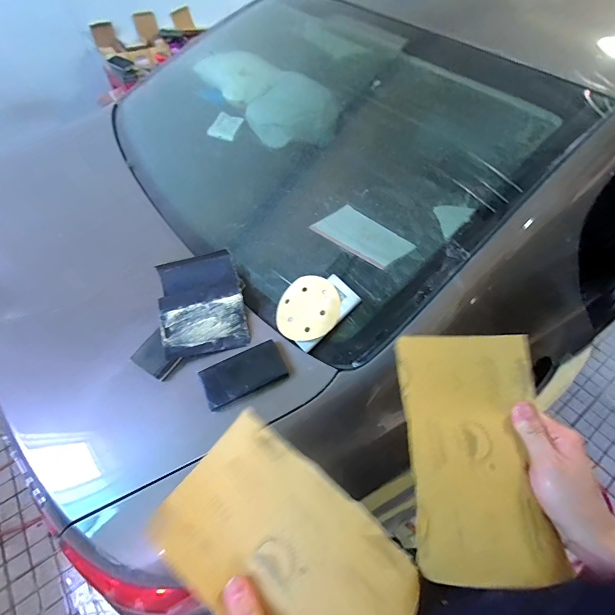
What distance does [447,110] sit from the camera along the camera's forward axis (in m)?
0.797

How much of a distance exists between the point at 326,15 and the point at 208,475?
1.388m

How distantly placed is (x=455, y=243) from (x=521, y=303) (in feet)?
1.483

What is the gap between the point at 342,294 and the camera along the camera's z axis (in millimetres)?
634

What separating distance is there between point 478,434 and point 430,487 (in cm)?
7.8

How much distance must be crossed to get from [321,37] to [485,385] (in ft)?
4.257

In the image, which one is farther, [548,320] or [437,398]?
[548,320]

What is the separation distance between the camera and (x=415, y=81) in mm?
854

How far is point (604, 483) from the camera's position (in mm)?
1736

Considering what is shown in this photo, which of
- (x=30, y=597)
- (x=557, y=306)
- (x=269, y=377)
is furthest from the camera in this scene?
(x=30, y=597)

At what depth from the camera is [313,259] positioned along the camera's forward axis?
27.31 inches

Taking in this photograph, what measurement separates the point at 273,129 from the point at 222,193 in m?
0.393

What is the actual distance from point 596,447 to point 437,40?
2142 mm

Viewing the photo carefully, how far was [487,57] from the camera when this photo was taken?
34.52 inches

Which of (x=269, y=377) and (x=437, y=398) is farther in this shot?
(x=269, y=377)

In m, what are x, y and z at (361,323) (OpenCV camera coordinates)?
(0.098, 0.029, 0.639)

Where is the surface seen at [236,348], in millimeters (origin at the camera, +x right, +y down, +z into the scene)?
(-130, 74, 641)

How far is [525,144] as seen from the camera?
73.2 centimetres

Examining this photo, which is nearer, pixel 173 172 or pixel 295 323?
pixel 295 323

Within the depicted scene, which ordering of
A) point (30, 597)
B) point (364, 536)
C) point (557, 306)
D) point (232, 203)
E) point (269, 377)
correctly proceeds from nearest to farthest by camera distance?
point (364, 536) < point (269, 377) < point (232, 203) < point (557, 306) < point (30, 597)

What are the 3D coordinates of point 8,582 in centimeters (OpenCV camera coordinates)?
(-124.4, 114.5, 145.6)

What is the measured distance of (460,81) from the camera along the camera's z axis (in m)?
0.819

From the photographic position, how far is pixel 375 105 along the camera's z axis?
852mm
